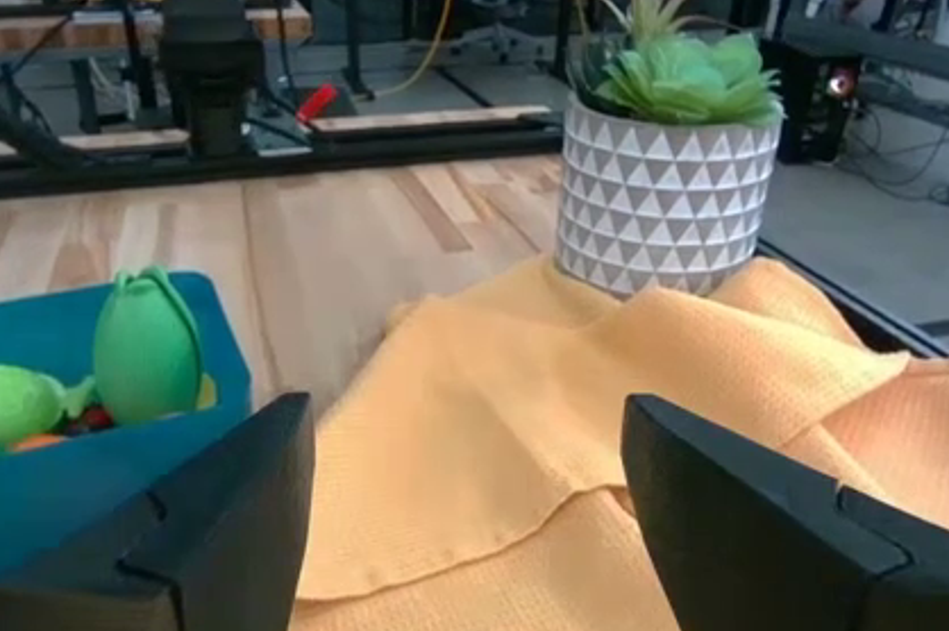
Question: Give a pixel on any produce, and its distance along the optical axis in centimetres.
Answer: (x=51, y=389), 33.2 centimetres

